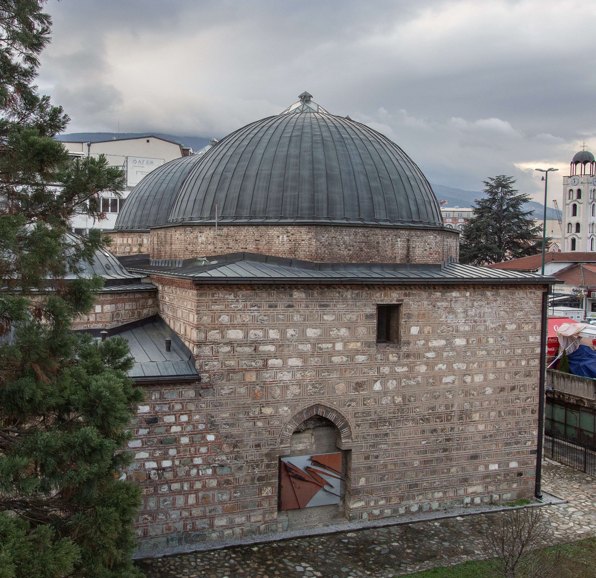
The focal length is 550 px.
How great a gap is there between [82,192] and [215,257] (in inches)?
249

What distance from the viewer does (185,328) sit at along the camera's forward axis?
10.5 meters

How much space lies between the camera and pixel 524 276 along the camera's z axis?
12223 millimetres

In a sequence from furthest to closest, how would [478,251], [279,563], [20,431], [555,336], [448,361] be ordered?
1. [478,251]
2. [555,336]
3. [448,361]
4. [279,563]
5. [20,431]

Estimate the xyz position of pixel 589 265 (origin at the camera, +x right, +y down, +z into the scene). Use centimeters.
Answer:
(2241, -187, 4353)

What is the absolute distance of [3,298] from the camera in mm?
5393

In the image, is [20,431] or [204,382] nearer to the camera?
[20,431]

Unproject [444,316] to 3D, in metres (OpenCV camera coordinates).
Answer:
(3.02, 0.56, 11.59)

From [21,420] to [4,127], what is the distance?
3.21 m

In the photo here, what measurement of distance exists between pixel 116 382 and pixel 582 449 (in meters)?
14.4

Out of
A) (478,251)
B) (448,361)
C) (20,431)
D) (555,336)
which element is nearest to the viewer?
(20,431)

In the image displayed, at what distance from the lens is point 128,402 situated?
671 cm

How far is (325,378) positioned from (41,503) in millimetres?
5825

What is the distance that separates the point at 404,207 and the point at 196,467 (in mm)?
7440

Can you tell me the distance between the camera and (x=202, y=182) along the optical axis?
13.6 meters

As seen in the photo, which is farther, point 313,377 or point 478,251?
point 478,251

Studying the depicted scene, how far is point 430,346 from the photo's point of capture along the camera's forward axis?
1147 cm

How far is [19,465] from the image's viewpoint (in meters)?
5.01

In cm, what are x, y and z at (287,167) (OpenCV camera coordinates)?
(-25, -284, 1285)

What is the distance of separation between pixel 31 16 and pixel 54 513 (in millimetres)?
5615

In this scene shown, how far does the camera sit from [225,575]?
9.20m

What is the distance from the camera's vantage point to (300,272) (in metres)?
10.8

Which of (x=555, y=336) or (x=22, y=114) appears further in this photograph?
(x=555, y=336)
